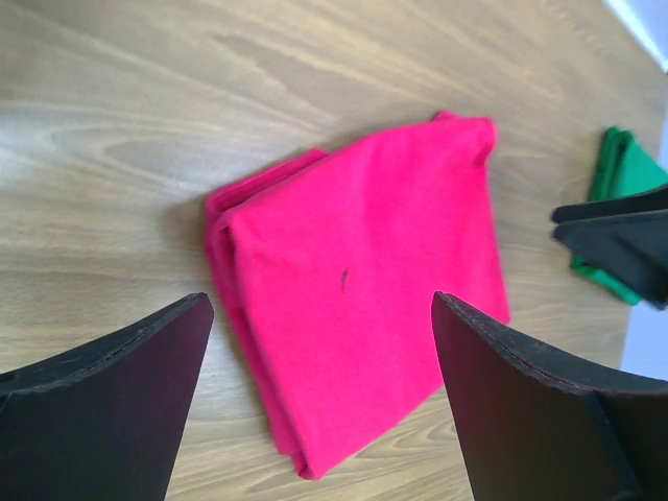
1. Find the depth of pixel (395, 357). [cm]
30.8 cm.
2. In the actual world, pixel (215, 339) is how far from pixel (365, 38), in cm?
23.4 cm.
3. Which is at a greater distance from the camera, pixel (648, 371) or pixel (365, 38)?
Pixel (648, 371).
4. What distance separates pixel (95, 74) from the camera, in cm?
20.0 cm.
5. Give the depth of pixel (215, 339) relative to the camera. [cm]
25.4 cm.
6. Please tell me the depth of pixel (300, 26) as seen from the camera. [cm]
26.1 cm.
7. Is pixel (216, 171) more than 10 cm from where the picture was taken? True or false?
True.
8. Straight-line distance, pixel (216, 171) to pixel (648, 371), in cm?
76.8 cm.
